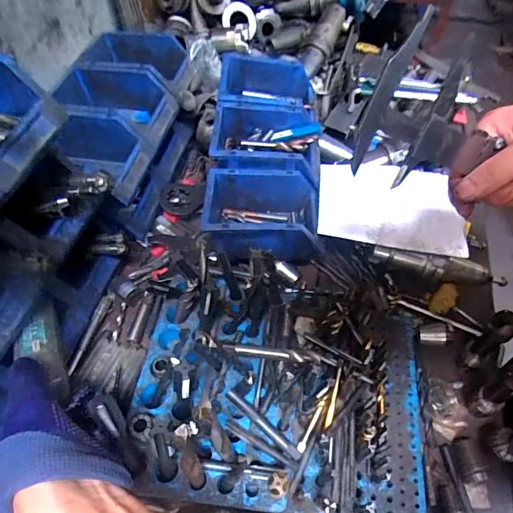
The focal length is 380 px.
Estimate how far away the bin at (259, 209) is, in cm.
50.5
